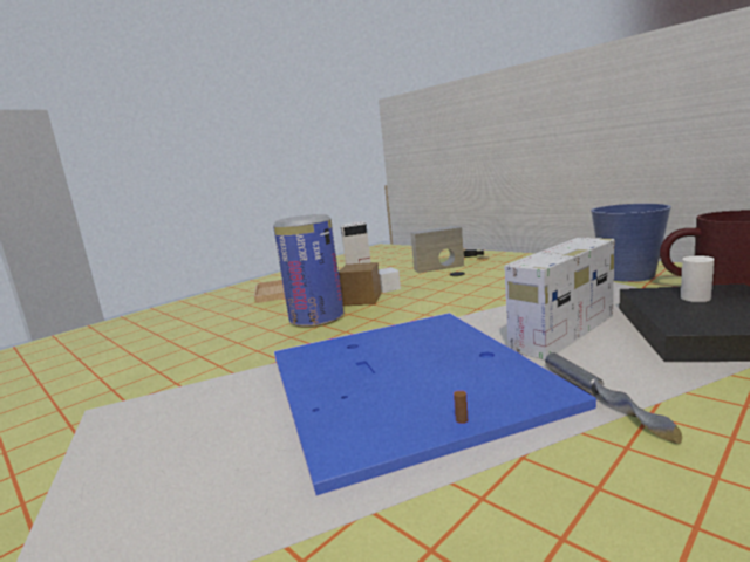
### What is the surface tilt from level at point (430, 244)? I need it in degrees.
90°.

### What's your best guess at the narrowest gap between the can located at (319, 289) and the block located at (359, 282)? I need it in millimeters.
16 mm.

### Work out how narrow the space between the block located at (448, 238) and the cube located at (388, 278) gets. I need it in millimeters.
69 mm.

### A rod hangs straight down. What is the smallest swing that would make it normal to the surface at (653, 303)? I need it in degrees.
0°.

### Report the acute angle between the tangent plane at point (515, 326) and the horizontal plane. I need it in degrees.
90°.

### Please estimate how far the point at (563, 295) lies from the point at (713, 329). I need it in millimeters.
109 mm.

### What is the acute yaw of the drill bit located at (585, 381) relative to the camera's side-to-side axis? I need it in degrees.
75°.

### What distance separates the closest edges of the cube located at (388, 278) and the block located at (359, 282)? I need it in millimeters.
6 mm.

